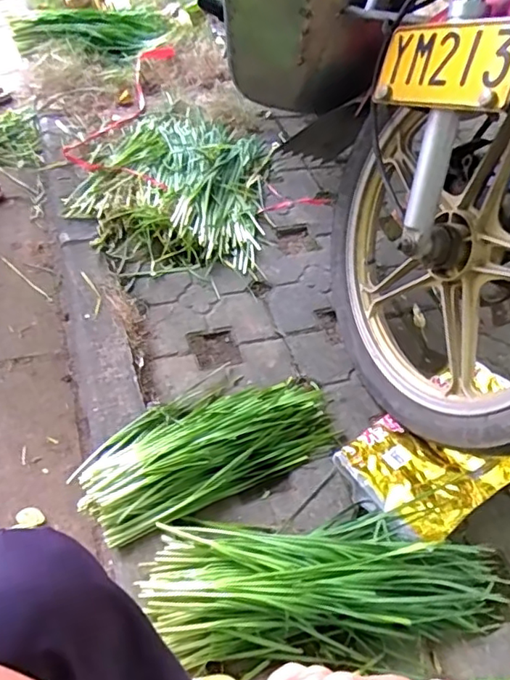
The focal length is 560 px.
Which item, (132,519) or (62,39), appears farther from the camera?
(62,39)

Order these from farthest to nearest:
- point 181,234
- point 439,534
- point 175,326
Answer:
point 181,234 > point 175,326 > point 439,534

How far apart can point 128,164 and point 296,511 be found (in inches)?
31.42

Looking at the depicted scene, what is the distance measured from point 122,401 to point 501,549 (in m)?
0.594

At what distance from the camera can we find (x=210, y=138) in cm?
129.0

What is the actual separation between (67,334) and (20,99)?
0.777m

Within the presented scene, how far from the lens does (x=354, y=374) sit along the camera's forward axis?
973 millimetres

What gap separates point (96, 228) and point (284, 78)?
45.8 cm

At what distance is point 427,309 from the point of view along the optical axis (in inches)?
42.44

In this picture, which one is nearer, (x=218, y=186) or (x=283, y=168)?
(x=218, y=186)

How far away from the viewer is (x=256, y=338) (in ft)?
3.302

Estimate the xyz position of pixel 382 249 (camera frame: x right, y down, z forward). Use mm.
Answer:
(278, -197, 1221)

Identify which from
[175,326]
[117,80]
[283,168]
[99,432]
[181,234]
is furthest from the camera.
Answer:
[117,80]

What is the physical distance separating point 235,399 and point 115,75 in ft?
3.447

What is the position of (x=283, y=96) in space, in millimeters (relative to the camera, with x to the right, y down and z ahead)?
(49, -426, 974)

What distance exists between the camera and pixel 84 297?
100.6 cm

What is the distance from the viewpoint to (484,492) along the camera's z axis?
787 millimetres

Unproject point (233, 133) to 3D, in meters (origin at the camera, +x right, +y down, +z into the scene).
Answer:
(-0.053, -0.499, 1.348)

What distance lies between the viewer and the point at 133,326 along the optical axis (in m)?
0.971

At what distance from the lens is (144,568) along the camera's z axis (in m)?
0.715

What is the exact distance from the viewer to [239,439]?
82.4 centimetres

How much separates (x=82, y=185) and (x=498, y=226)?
2.668 ft

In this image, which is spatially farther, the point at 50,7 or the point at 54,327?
the point at 50,7
